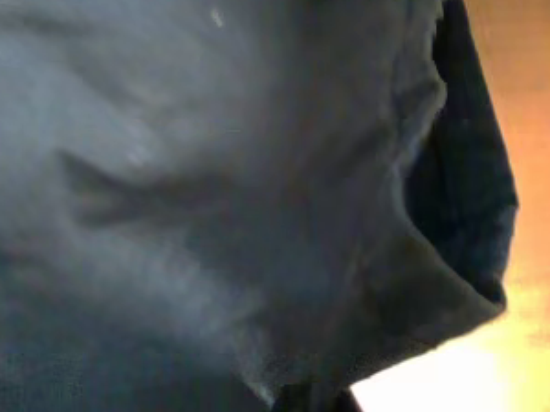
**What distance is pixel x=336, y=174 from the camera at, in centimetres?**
17.3 cm.

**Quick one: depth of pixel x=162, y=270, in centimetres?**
19.1 cm.

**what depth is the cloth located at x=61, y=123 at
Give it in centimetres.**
18.4 cm.

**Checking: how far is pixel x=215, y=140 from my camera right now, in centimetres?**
18.1 cm.

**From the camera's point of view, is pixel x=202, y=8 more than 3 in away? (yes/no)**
Yes.

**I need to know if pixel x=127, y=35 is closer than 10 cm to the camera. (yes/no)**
No.

